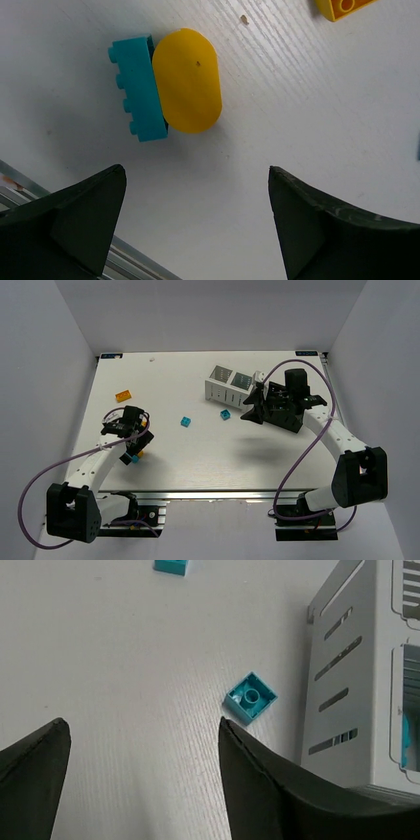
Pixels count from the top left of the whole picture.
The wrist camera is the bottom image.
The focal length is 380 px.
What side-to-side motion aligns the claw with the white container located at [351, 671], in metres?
Right by 0.131 m.
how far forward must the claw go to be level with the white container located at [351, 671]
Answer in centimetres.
About 8.1 cm.
